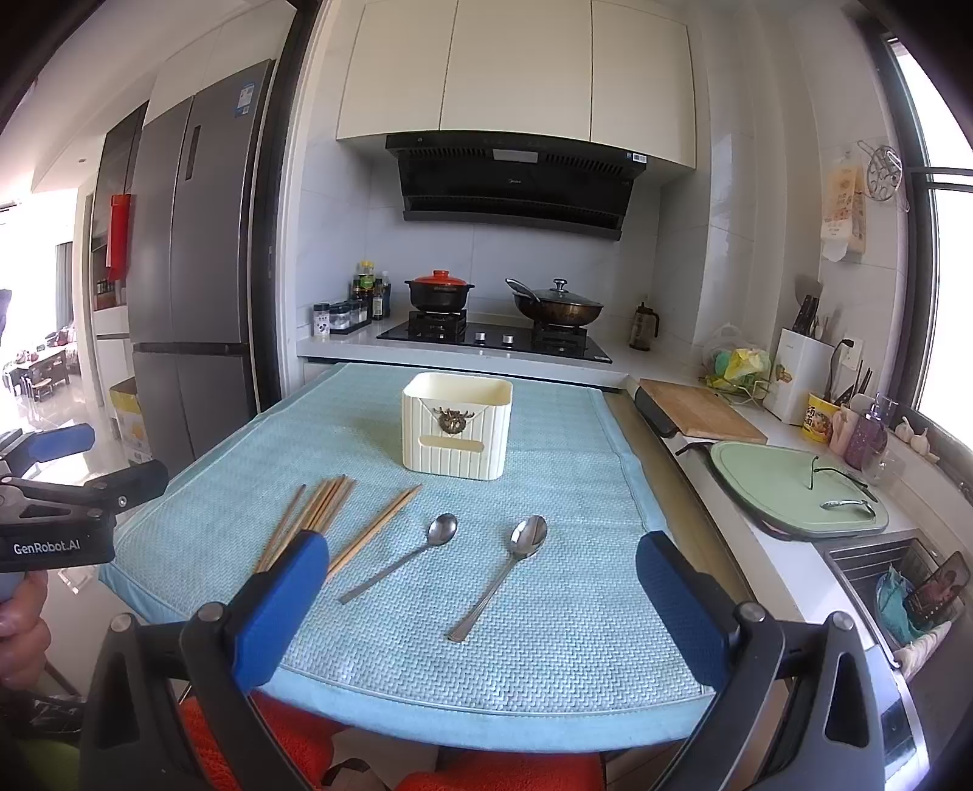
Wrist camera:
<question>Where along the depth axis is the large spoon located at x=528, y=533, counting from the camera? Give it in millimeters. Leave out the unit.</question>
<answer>435</answer>
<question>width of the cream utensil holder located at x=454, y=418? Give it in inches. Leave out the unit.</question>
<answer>6.2</answer>
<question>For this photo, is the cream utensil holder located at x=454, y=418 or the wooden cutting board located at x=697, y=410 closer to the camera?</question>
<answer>cream utensil holder</answer>
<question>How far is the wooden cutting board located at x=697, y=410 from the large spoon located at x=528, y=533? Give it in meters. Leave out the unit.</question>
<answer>0.526</answer>
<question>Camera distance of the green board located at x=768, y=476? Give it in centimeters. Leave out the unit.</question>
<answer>47.5</answer>
